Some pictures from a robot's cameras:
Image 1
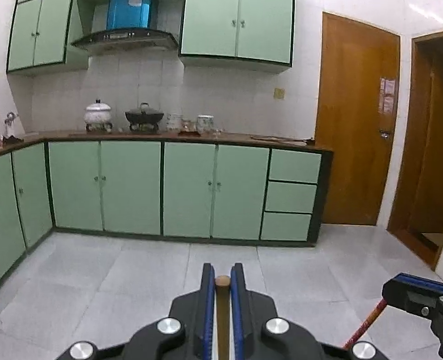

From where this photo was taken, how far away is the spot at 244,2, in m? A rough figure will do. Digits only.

1.7

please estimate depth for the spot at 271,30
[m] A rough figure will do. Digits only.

1.8

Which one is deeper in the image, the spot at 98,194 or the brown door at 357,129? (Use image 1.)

brown door at 357,129

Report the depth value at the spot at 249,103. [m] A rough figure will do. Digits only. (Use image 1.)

2.3

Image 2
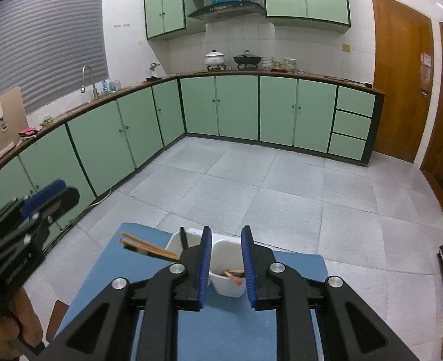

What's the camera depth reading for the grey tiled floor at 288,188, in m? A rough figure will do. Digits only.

1.4

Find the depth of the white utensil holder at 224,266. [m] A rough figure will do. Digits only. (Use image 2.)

0.3

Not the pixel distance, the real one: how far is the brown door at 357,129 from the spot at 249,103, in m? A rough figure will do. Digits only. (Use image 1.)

1.1

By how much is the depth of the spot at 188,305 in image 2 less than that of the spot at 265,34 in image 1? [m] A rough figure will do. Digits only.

1.7

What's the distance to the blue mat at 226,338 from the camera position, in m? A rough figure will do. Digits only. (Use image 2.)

0.3

